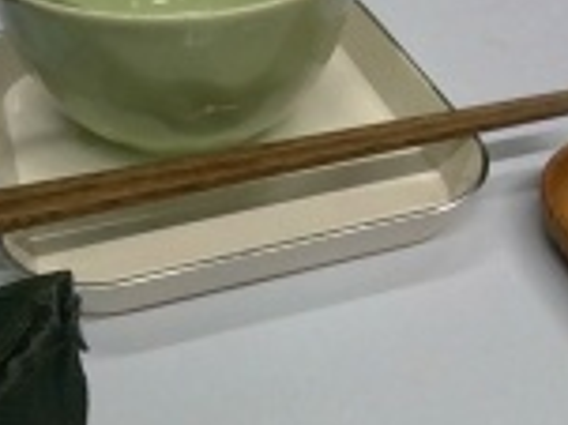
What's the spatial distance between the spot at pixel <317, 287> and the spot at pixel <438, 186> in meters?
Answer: 0.061 m
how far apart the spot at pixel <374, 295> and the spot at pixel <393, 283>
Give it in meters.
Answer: 0.008 m
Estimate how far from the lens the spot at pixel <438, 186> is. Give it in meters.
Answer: 0.272 m
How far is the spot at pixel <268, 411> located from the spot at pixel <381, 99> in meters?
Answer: 0.144 m
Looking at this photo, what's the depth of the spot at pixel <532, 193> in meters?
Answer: 0.274 m
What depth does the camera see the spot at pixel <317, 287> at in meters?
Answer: 0.238 m
